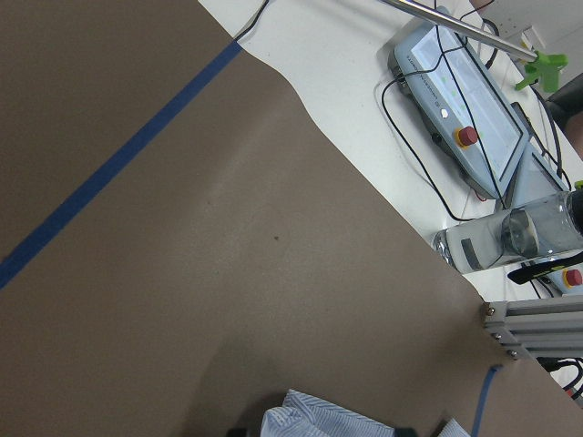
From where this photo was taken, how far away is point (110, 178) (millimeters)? 266
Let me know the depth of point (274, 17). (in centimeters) 53.8
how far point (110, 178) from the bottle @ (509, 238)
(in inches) 18.1
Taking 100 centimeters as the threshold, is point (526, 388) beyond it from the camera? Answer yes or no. no
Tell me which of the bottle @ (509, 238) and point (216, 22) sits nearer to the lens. point (216, 22)
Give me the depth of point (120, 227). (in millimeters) 262
